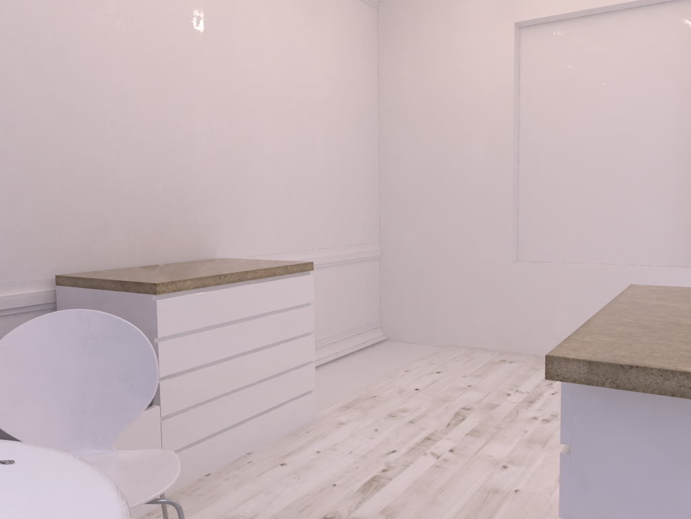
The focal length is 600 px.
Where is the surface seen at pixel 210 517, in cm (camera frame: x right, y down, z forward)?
(-49, 94, 219)

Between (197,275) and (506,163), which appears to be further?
(506,163)

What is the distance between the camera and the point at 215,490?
2391 millimetres

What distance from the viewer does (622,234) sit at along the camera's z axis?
427 centimetres

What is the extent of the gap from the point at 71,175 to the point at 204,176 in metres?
0.83

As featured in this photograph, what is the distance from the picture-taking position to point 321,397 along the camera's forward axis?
11.9ft

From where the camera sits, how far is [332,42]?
14.6 ft

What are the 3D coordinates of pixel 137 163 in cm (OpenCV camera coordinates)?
(-105, -48, 302)

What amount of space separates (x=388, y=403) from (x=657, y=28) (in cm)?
309

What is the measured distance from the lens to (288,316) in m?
2.98

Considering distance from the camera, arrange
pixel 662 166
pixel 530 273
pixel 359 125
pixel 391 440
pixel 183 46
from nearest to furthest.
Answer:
pixel 391 440 < pixel 183 46 < pixel 662 166 < pixel 530 273 < pixel 359 125

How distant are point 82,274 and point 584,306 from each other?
11.0ft

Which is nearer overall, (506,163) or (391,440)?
(391,440)

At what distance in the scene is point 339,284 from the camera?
4.66 metres

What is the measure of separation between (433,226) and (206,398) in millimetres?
2840

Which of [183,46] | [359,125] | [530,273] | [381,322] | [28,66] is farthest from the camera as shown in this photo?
[381,322]

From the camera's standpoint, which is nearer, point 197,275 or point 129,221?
point 197,275

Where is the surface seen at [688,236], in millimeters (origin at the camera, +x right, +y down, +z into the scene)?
(2325, -158, 4054)

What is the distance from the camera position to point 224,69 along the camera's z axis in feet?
11.6

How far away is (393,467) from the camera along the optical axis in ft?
8.50

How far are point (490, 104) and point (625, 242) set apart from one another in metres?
1.42

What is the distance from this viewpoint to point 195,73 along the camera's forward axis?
3333 millimetres

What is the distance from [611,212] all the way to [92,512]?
4.13 metres
